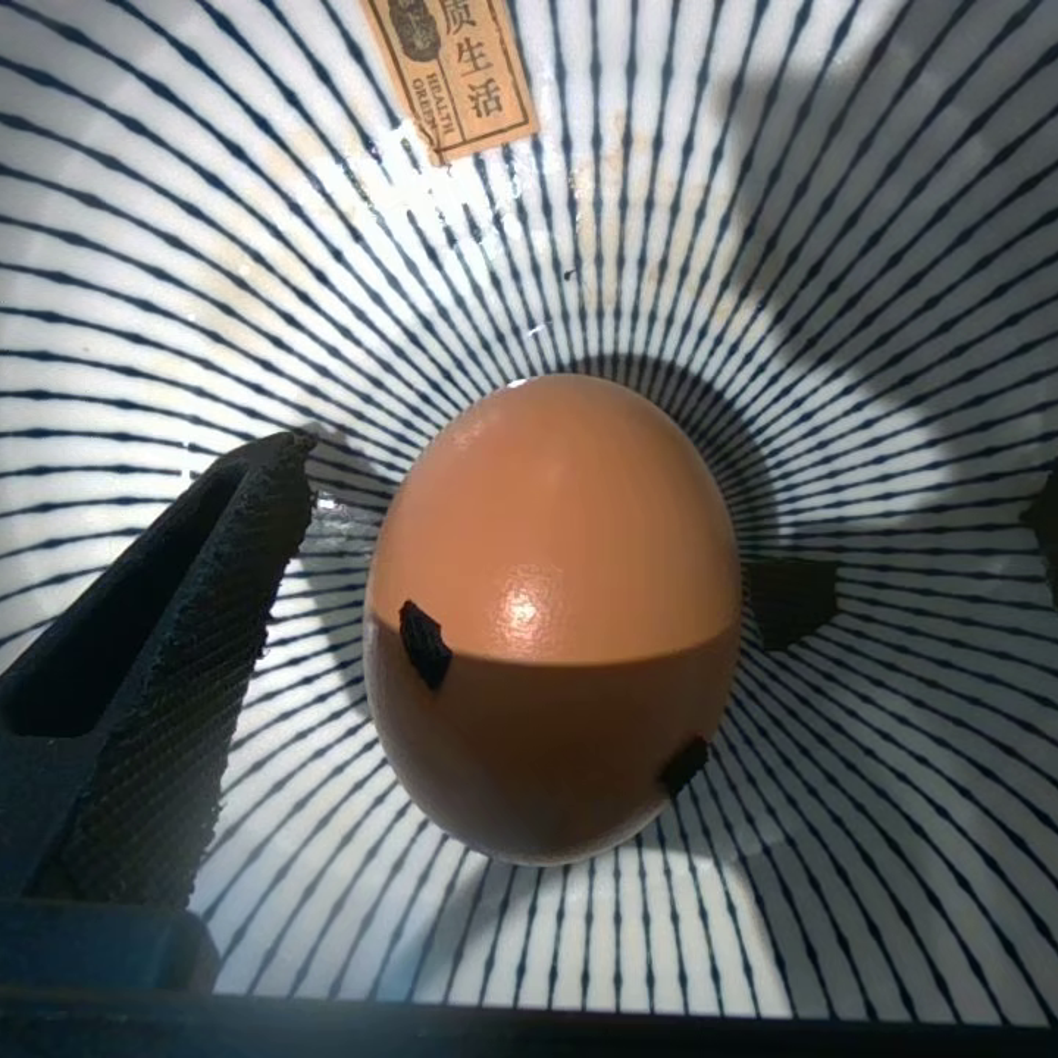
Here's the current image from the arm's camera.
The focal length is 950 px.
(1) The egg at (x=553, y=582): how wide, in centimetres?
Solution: 4 centimetres.
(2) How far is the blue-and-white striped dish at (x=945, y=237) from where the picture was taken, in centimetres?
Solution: 11 centimetres.
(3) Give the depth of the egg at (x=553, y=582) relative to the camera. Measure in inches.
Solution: 3 inches.
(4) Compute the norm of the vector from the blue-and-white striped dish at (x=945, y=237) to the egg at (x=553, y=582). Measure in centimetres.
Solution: 6 centimetres.
